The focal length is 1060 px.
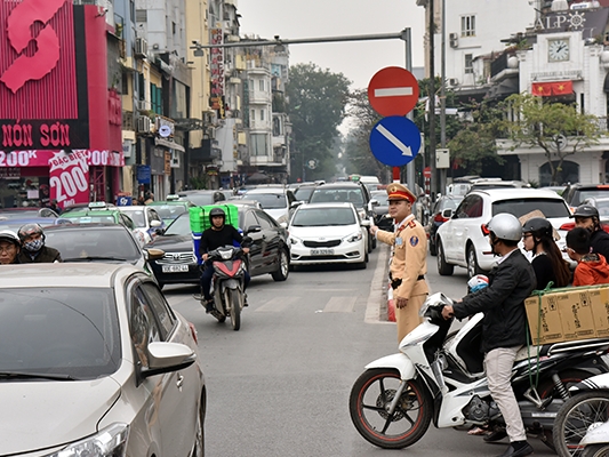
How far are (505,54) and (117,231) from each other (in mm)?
66892

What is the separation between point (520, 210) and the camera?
1821 centimetres

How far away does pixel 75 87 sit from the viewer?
43412 mm

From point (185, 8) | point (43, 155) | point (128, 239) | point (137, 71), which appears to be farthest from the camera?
point (185, 8)

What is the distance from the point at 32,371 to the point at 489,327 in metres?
3.25

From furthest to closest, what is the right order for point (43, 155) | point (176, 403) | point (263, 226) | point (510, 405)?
point (43, 155) > point (263, 226) > point (510, 405) > point (176, 403)

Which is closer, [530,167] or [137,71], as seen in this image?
[137,71]

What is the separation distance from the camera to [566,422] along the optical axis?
261 inches

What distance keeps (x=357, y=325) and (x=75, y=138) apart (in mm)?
31277

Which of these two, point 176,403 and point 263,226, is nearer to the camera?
point 176,403

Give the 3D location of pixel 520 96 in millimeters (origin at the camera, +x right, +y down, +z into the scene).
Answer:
(14094, -8613, 69288)

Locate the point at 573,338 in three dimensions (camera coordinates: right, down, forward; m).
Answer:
(1.76, 0.72, 6.97)

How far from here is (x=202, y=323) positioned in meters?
14.8

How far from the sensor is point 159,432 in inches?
196

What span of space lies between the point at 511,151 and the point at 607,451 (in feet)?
229

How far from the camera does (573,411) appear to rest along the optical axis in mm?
6618

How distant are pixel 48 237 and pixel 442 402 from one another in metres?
8.64

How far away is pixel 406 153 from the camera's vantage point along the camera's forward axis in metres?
12.2

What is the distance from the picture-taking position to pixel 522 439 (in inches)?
267

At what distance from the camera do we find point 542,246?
7.71m

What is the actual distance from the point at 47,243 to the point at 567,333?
890 cm

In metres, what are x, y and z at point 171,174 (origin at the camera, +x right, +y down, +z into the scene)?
(-8.39, -3.43, 67.10)

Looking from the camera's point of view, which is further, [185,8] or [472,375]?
[185,8]
